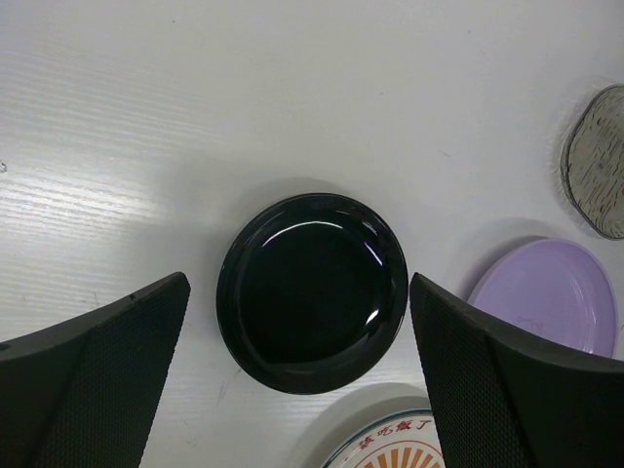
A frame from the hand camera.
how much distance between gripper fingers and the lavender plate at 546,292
0.334m
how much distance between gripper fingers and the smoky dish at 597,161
0.399m
